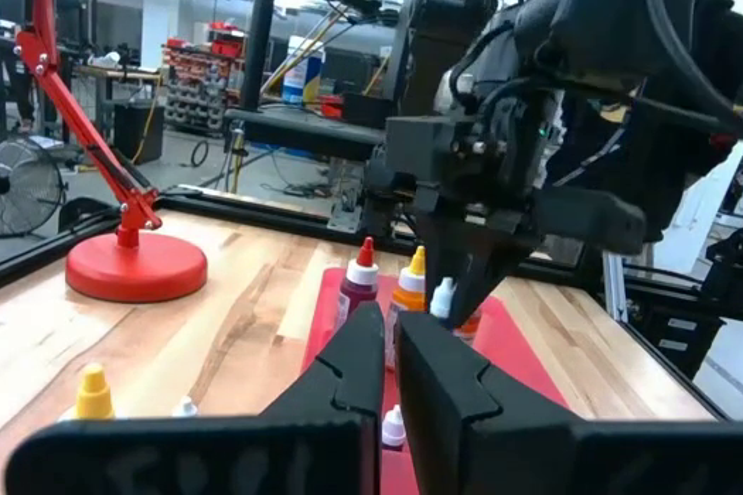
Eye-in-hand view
What is the separation between the fingertips and the bottle at (358, 283) in millimetres?
325 millimetres

